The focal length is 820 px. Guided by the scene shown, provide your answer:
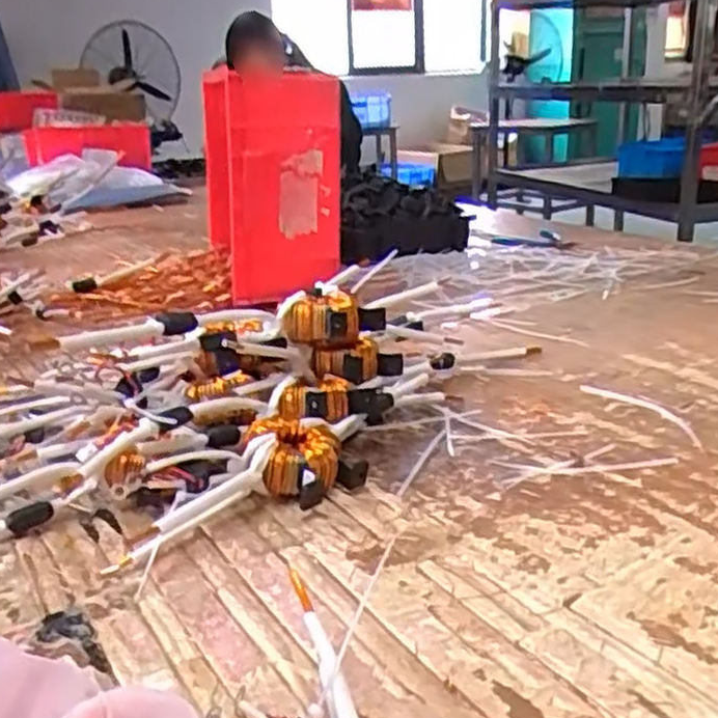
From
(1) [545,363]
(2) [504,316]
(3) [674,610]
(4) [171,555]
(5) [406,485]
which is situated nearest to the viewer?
(3) [674,610]

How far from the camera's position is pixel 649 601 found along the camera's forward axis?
0.47 m

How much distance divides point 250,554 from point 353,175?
0.92 metres

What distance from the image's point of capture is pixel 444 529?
547mm

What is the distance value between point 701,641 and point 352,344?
14.07 inches

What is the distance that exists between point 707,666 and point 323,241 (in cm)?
76.4

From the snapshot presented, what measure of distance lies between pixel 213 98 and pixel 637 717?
3.487 feet

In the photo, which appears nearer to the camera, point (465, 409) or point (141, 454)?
point (141, 454)

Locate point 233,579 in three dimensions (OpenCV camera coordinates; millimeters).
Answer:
(-77, 136, 507)

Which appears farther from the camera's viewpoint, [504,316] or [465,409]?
[504,316]

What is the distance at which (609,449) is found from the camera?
0.64m

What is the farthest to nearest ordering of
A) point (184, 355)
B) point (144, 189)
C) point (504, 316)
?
point (144, 189), point (504, 316), point (184, 355)

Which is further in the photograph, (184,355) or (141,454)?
(184,355)

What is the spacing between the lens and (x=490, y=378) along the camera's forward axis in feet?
2.58

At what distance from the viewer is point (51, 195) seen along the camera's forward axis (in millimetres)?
1767

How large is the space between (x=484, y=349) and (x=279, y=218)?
0.36m

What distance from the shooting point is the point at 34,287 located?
1054 millimetres

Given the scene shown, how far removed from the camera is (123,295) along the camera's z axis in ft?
3.61

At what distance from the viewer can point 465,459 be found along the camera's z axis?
0.64m

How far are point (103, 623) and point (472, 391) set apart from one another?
40.3 centimetres

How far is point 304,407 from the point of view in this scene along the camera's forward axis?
0.65 m

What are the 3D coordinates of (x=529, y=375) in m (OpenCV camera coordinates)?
(0.165, 0.016, 0.794)

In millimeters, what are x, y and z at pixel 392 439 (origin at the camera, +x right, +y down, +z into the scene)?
(28, 66, 675)
